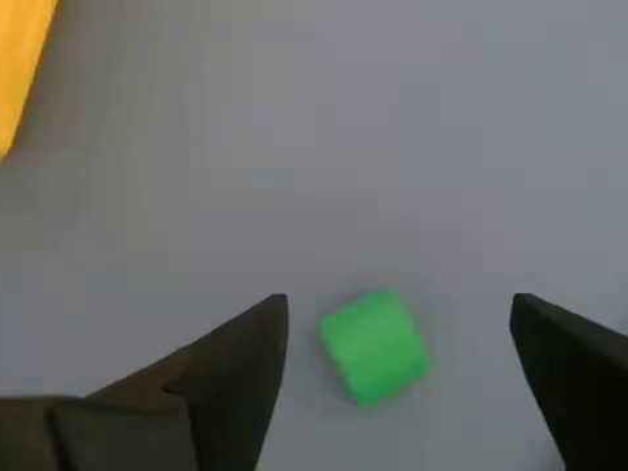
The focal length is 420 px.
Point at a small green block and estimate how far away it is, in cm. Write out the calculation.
Pixel: (373, 347)
Opposite edges: (352, 302), (400, 391)
Span in pixels = sqrt((400 - 352)^2 + (391 - 302)^2) = 101 px
Real span ≈ 3.6 cm
Depth = focal length * real span / span in pixels = 420 * 3.6 / 101 = 15.0 cm
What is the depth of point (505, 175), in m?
0.18
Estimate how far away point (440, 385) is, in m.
0.17
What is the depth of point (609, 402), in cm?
7.0
